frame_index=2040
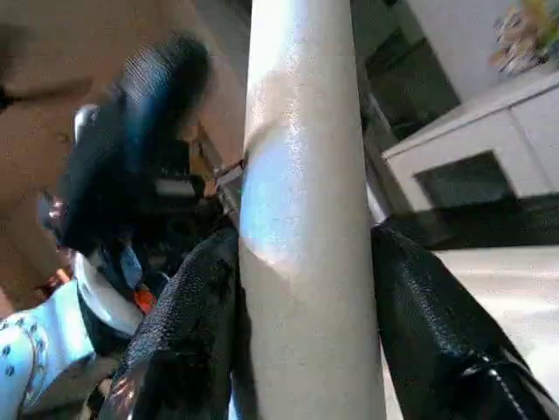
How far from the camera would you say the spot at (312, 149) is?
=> That's 98 mm.
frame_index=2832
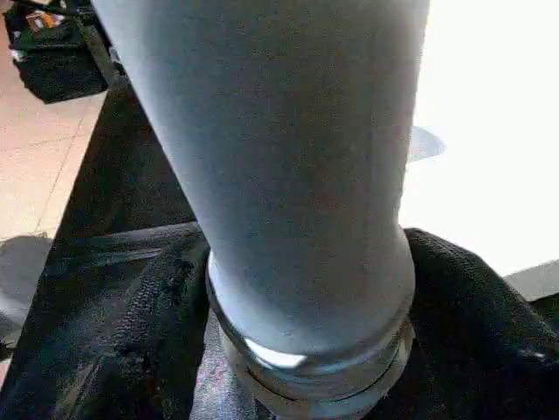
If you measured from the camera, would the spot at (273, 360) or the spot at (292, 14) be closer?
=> Looks like the spot at (292, 14).
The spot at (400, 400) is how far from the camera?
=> 116 mm or so.
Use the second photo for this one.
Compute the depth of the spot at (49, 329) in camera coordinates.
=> 145 mm or so.
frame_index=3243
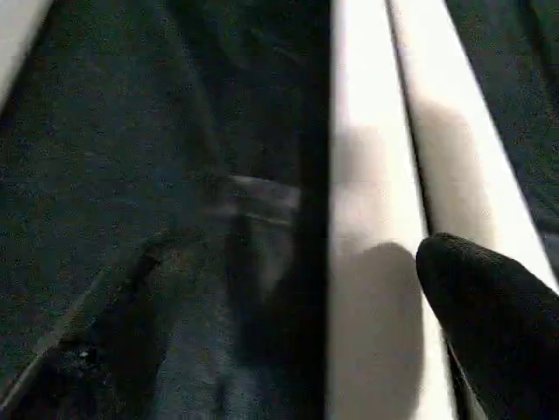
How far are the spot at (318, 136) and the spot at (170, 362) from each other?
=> Somewhere around 122 mm.
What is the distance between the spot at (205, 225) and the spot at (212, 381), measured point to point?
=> About 62 mm.
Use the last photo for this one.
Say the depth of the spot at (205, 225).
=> It's roughly 151 mm from the lens.
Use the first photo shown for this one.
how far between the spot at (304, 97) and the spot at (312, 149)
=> About 17 mm, straight-line.
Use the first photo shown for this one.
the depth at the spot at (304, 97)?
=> The camera is 102 mm from the spot at (304, 97).
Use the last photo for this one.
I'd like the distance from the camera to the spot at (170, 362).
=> Maybe 128 mm.
